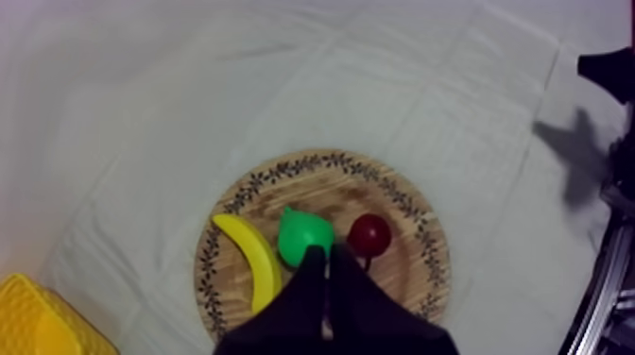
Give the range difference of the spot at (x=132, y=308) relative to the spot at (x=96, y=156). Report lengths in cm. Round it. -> -11
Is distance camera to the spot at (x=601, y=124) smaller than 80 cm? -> Yep.
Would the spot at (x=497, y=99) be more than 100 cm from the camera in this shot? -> Nope.
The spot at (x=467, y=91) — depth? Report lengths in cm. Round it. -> 52
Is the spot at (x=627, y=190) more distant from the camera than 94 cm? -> Nope.
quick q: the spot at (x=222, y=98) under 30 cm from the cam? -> Nope.
